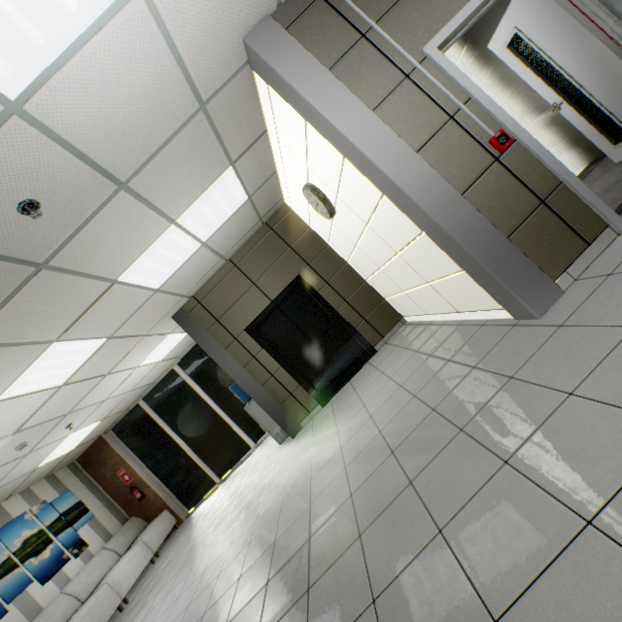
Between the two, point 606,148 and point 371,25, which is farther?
point 606,148

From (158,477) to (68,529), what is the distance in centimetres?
208

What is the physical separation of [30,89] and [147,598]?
7163mm

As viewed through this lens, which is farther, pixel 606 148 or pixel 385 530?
pixel 606 148

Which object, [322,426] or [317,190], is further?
[322,426]

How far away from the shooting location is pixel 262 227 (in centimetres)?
607

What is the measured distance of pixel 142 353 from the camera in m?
6.27

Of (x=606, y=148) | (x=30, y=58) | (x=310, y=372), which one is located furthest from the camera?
(x=310, y=372)

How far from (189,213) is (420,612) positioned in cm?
406

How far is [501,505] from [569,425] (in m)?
0.51

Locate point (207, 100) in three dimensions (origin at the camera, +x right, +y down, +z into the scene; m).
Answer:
(-0.92, -1.88, 2.77)

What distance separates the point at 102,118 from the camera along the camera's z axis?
2.17 metres

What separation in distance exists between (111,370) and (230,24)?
18.4 ft

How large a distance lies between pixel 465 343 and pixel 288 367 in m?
3.49

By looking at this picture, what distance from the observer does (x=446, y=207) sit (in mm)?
2479

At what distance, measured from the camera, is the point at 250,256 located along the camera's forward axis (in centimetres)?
605

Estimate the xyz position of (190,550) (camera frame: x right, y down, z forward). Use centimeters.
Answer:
(-210, 419, 543)

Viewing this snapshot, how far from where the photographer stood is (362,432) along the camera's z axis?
3.45 meters

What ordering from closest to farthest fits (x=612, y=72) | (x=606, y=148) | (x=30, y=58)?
(x=30, y=58)
(x=612, y=72)
(x=606, y=148)

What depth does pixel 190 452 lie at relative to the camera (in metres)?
8.69

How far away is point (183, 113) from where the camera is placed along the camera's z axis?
8.72 feet

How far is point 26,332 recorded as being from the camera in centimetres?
322

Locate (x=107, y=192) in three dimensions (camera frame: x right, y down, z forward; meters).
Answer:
(-1.75, -1.02, 2.68)
